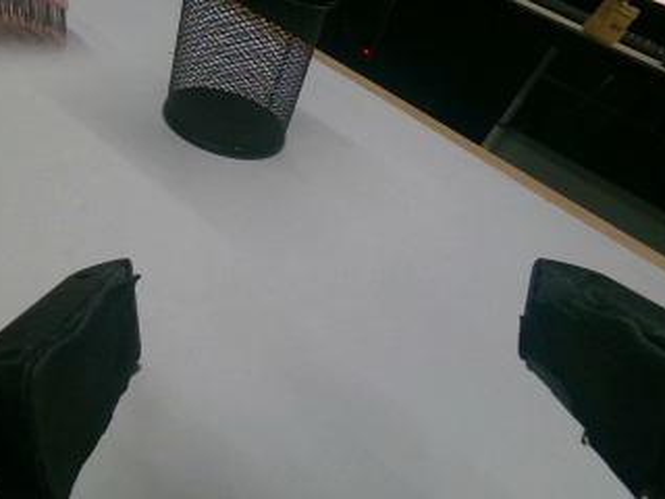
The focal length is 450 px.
what depth is the surface at (308, 215) at
Tell me briefly.
About 26.2 cm.
Tell me how far into the scene the surface at (483, 163) sits, measured from the camera. Answer in a sentence.
It's 43.1 cm away.
Give me the range from the camera to the surface at (379, 300). Tell me briefly.
23.0 cm, roughly.
what is distance of the surface at (227, 115) to the camera
Tell me briefly.
Somewhere near 26.2 cm.
Which object lies further away from the lens, the surface at (192, 285) or the surface at (121, 142)? Answer in a sentence.
I'd go with the surface at (121, 142).
Distance of the surface at (77, 366) from the lens? Tell me briefly.
About 6.5 cm.
